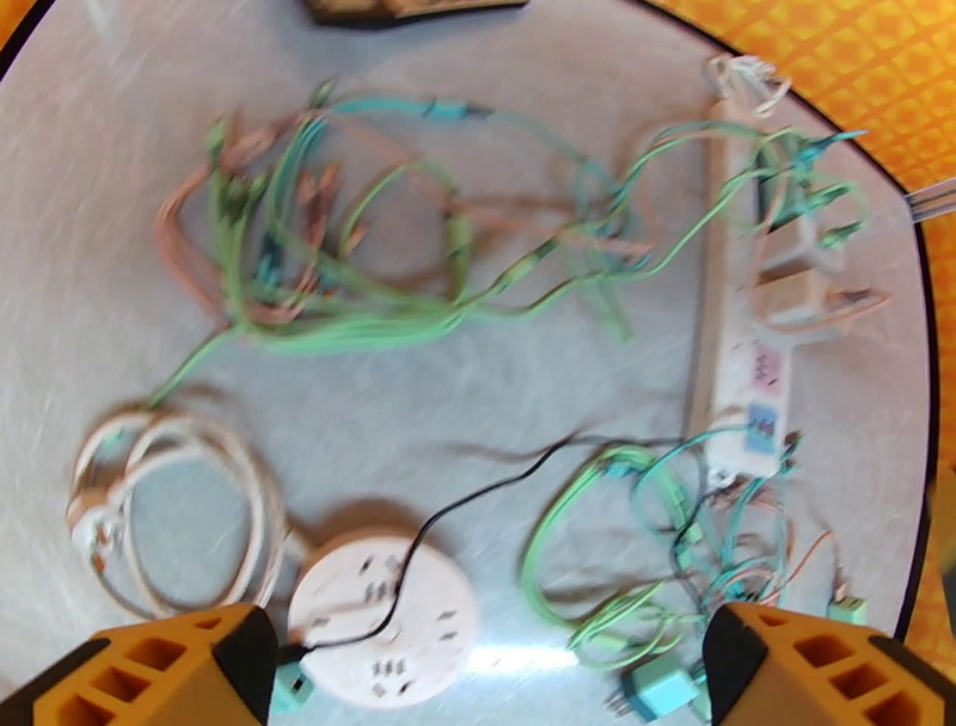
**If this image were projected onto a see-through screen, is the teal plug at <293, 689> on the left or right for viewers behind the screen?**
right

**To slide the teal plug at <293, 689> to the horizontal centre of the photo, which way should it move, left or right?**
right

